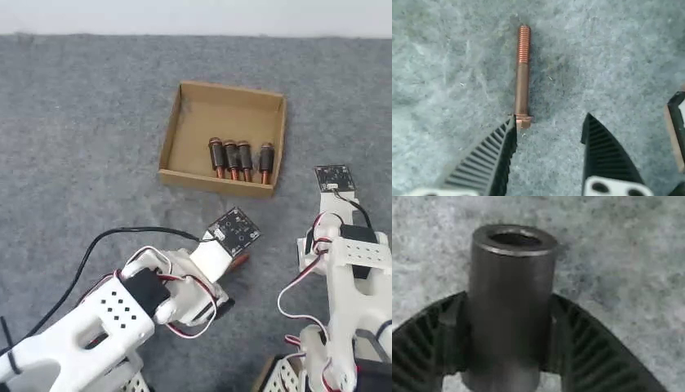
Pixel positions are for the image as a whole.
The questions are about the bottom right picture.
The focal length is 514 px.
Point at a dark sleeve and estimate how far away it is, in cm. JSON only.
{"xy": [509, 294], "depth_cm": 10.7}
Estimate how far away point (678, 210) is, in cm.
12.4
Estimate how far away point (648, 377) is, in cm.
9.7
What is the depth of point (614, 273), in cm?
12.9
